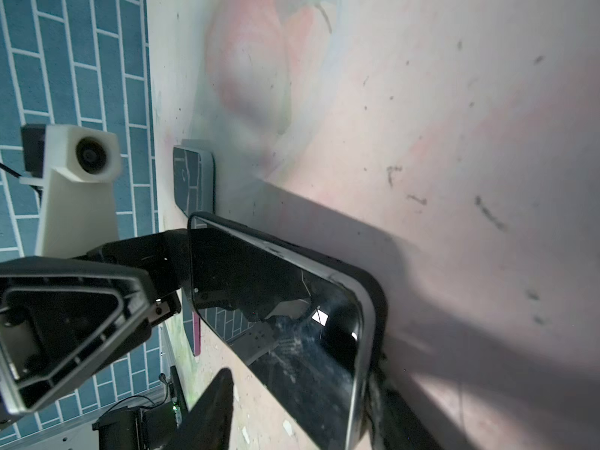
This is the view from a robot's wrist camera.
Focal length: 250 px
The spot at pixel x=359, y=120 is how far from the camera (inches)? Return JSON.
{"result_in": 3.8}
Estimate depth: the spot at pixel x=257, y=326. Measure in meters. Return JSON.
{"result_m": 0.136}
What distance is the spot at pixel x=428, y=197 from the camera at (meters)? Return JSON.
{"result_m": 0.078}
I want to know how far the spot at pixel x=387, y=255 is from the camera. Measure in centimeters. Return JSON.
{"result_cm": 9.1}
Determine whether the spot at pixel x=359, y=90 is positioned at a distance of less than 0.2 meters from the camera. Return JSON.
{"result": true}
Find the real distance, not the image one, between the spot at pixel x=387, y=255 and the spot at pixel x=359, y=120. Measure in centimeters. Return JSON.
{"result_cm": 4.8}
